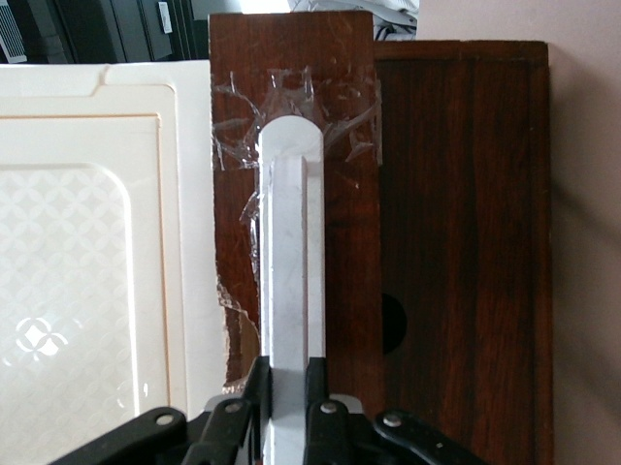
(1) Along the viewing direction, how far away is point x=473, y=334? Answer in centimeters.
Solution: 24 cm
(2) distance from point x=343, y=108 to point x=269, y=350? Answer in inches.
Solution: 5 in
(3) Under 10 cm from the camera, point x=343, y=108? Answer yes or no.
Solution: no
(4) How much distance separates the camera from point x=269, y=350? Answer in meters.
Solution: 0.15 m
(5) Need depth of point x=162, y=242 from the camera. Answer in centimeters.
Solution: 25 cm
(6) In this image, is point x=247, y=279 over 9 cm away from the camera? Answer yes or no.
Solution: yes
